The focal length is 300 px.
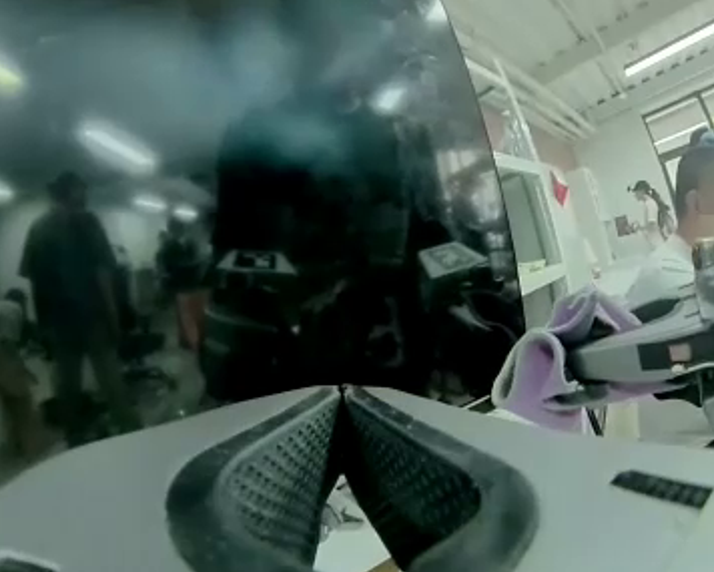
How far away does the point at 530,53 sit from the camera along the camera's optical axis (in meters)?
2.098

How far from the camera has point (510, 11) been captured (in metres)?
1.623

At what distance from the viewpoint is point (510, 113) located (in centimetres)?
110.5

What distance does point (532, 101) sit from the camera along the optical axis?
2.323 m

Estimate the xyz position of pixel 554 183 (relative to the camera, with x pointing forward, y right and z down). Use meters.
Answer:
(1.316, 0.998, -0.481)

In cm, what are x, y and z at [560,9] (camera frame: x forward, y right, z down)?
(157.4, 171.7, -214.7)

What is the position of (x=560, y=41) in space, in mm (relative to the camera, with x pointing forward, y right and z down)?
(1940, 1934, -2153)

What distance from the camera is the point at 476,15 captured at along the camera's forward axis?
164.6 centimetres

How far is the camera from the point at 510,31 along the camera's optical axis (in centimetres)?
182.8

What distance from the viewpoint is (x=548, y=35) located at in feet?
6.143

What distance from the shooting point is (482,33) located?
5.991ft

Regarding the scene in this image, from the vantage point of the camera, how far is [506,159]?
98.8 centimetres
